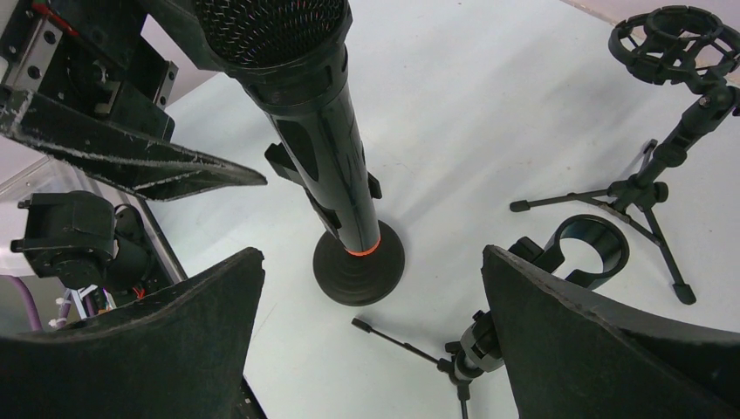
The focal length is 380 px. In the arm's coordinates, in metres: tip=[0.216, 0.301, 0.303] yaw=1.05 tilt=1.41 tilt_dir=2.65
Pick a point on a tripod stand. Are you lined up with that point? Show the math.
Tripod stand: at (671, 22)
Spot straight below the gripper: (418, 361)
Gap right in the image ≈ 0.237 m
Gap up in the image ≈ 0.235 m
Image right, in the arm's axes = (cos(yaw), sin(yaw)) = (cos(1.05), sin(1.05)) = (0.498, 0.867)
Image up, in the arm's axes = (-sin(yaw), cos(yaw)) = (-0.867, 0.498)
Move = gap right × image right + gap up × image up = 0.237 × (0.498, 0.867) + 0.235 × (-0.867, 0.498) = (-0.086, 0.323) m
Target = tip + move = (0.216, 0.301) + (-0.086, 0.323) = (0.130, 0.624) m
Length of the move = √((-0.086)² + 0.323²) = 0.334 m
Lined up (within 0.02 m)? 0.334 ≥ 0.02, so no
